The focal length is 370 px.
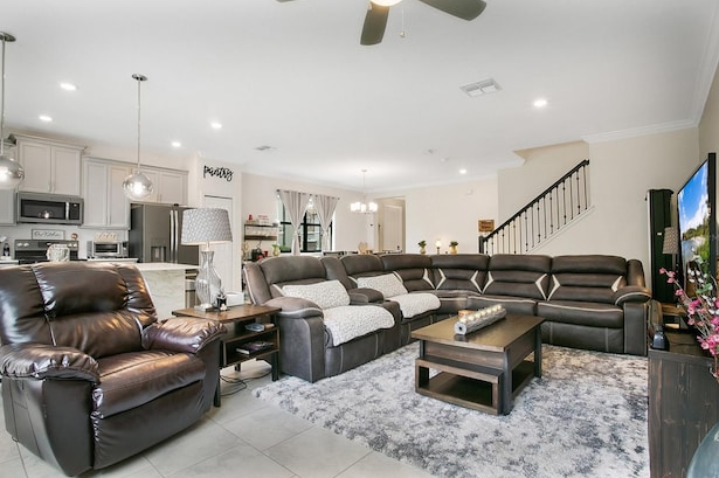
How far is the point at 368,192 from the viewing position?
10.3 meters

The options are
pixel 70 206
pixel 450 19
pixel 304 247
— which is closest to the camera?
pixel 450 19

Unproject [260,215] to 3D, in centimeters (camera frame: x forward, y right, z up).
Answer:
(772, -206, 49)

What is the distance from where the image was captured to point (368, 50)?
2.97 meters

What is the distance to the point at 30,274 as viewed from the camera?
2158mm

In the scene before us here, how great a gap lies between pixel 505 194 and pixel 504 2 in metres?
5.32

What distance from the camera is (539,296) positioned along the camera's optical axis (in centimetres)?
463

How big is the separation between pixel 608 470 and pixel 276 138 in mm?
5017

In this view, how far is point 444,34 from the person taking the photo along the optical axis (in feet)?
9.03

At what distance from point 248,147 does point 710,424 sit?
19.1 ft

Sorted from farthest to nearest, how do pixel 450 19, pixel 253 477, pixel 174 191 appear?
pixel 174 191 → pixel 450 19 → pixel 253 477

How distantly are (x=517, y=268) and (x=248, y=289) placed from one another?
3.46 m

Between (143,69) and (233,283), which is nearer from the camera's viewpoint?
(143,69)

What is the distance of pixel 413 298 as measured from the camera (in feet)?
14.1

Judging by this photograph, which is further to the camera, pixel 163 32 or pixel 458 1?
pixel 163 32

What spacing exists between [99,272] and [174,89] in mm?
2078

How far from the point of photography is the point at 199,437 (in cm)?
214

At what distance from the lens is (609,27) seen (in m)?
2.66

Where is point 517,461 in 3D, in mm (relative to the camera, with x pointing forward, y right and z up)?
(1913, 799, -1125)

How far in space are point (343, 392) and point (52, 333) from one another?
1847 millimetres

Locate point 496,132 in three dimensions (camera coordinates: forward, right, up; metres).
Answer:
(5.18, 1.88, 1.47)

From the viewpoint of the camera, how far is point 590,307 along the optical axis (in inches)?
153

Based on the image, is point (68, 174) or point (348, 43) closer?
point (348, 43)
